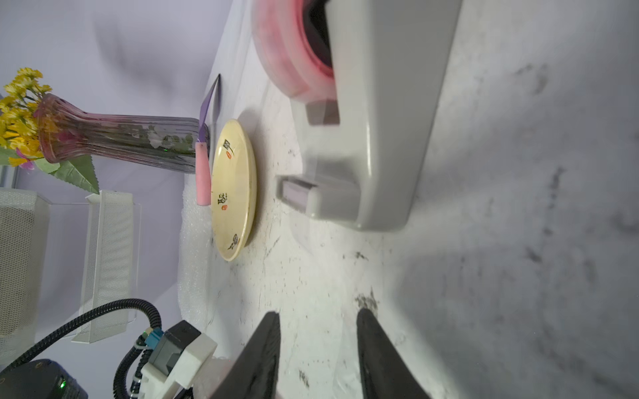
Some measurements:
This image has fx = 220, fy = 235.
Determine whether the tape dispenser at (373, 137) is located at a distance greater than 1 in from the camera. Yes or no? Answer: Yes.
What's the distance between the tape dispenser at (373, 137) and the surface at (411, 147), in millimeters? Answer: approx 19 mm
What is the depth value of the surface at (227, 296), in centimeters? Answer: The camera is 32.4 cm from the surface at (227, 296).
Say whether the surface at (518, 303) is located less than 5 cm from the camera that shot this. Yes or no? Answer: No.
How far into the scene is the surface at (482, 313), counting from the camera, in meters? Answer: Estimated at 0.076 m.
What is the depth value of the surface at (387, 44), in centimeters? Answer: It's roughly 7.3 cm from the lens.
